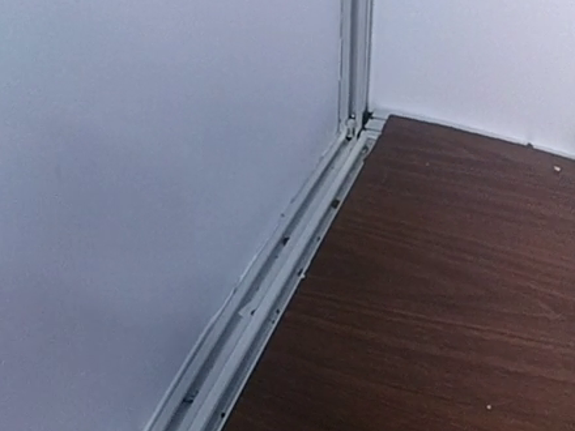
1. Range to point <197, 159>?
Roughly 10.2 inches.
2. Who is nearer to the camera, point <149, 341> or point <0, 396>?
Point <0, 396> sits closer.
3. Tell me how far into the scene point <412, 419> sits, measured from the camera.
Approximately 9.2 inches.
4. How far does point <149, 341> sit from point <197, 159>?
Around 4.3 inches, point to point.
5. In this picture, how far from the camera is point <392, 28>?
18.6 inches, roughly.
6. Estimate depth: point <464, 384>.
I'd say 9.7 inches.
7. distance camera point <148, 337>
That's 9.4 inches.
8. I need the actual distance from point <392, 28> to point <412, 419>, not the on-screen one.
16.5 inches or so.
